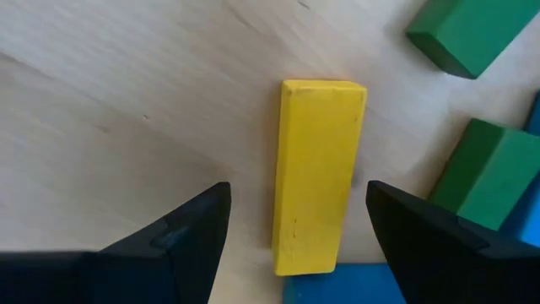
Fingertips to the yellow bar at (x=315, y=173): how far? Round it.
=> 2 cm.
